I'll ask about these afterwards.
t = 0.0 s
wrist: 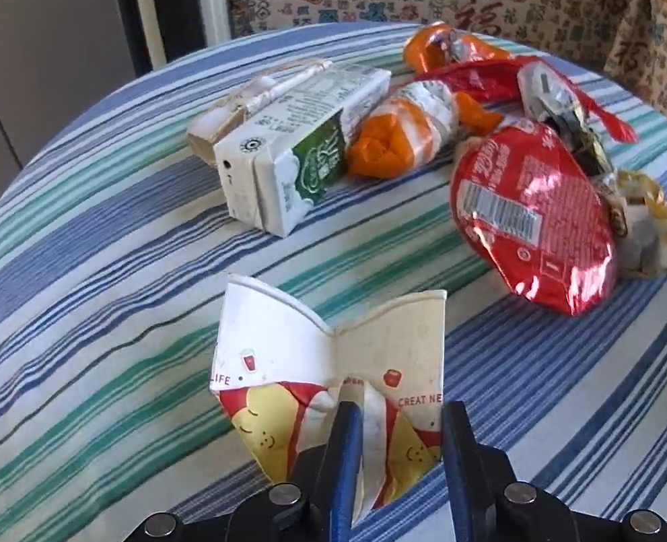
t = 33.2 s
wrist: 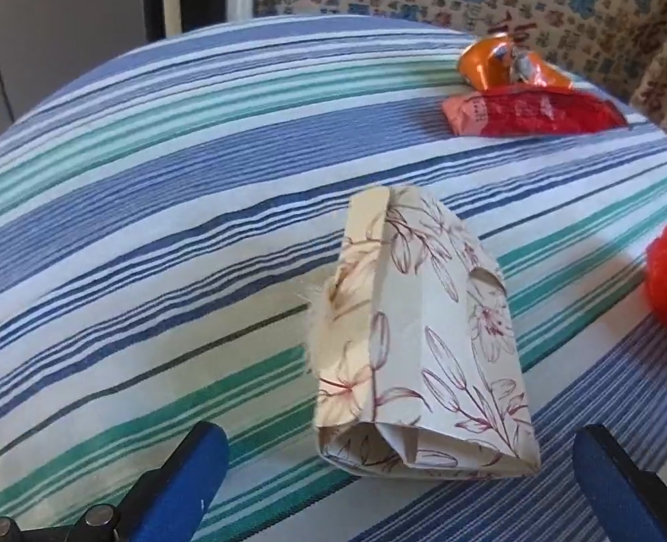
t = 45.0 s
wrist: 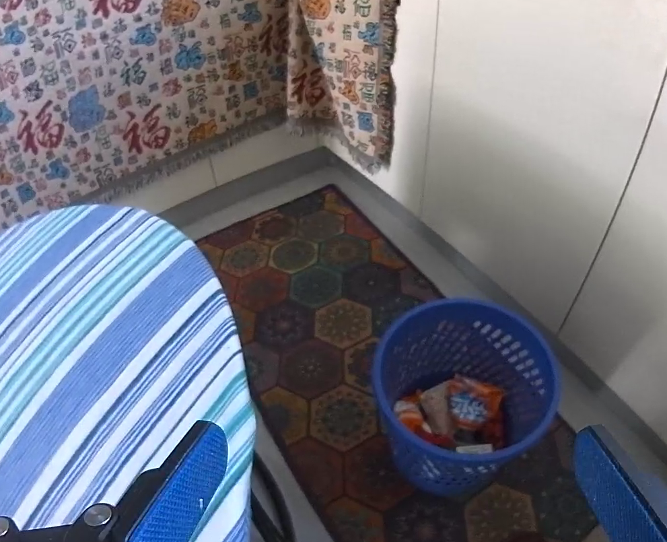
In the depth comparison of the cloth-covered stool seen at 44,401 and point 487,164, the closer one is the cloth-covered stool seen at 44,401.
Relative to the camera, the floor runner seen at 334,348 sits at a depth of 0.873 metres.
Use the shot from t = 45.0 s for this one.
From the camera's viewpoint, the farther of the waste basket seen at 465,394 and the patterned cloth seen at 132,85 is the patterned cloth.
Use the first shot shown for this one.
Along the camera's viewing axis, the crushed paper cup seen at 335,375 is 0.145 metres out.
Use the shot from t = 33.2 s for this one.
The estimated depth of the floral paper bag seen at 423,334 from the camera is 0.092 metres.
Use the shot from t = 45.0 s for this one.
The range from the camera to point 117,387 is 0.291 metres.
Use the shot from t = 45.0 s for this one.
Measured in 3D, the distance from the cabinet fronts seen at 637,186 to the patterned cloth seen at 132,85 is 0.962 metres.
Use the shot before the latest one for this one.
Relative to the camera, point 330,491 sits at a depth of 0.106 metres.
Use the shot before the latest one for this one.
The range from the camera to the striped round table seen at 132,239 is 0.164 metres.
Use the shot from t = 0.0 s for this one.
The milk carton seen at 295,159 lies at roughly 0.182 metres from the camera.
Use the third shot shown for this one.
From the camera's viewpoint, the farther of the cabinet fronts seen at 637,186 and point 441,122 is point 441,122.
